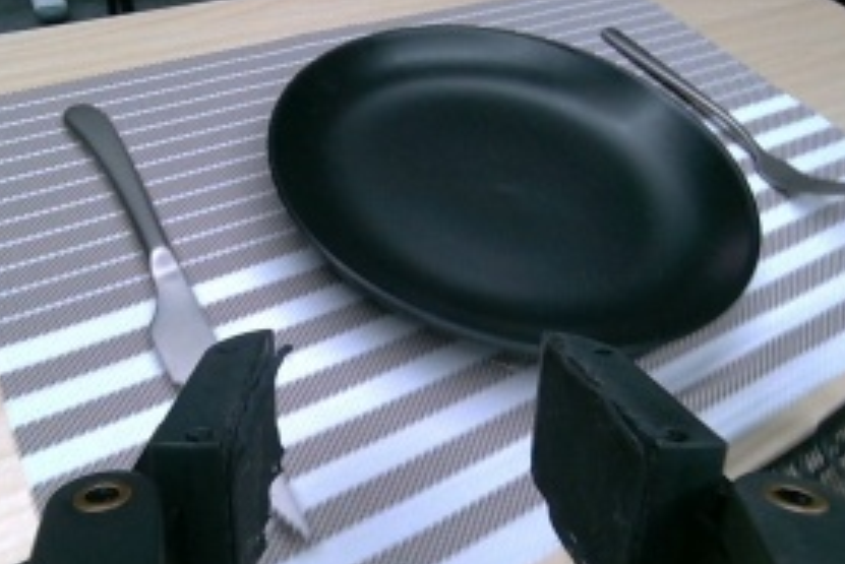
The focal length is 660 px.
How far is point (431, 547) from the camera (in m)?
0.207
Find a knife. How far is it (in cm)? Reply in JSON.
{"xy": [181, 324], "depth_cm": 24.3}
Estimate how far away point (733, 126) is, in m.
0.356
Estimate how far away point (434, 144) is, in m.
0.312
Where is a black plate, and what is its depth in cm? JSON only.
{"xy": [507, 190], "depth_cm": 30.1}
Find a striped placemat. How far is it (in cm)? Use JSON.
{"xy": [404, 403], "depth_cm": 23.6}
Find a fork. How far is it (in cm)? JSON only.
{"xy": [788, 178], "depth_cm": 33.5}
